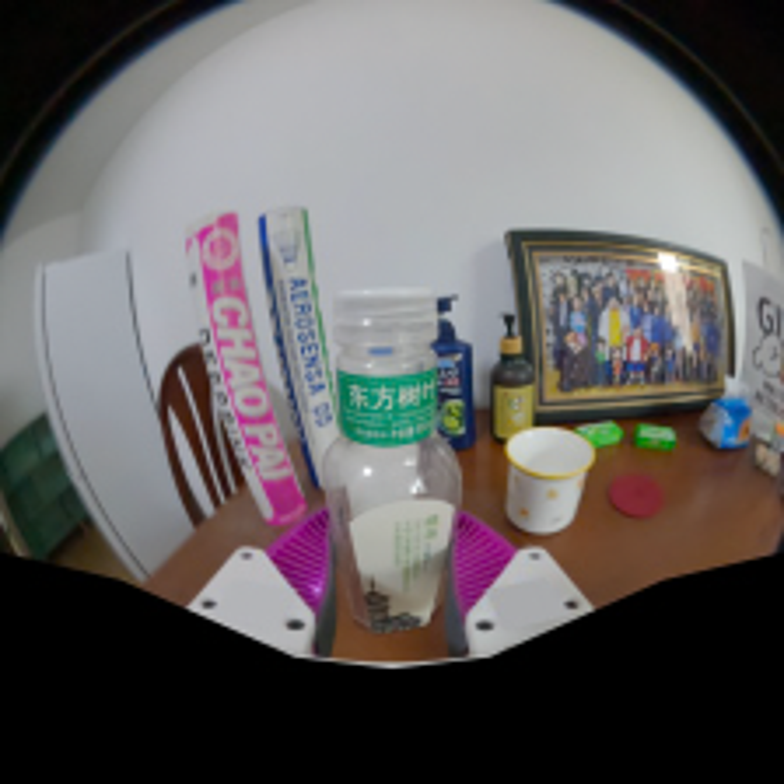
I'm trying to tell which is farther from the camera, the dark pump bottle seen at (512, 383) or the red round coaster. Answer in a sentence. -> Of the two, the dark pump bottle seen at (512, 383) and the red round coaster, the farther is the dark pump bottle.
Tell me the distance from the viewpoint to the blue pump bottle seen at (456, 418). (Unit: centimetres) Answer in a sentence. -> The blue pump bottle seen at (456, 418) lies at roughly 45.7 centimeters from the camera.
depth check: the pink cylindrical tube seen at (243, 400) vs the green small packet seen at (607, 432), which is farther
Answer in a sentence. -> Between the pink cylindrical tube seen at (243, 400) and the green small packet seen at (607, 432), the greater distance from the camera belongs to the green small packet.
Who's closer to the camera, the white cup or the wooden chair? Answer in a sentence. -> In this photo, of the white cup and the wooden chair, the one closer to the camera is the white cup.
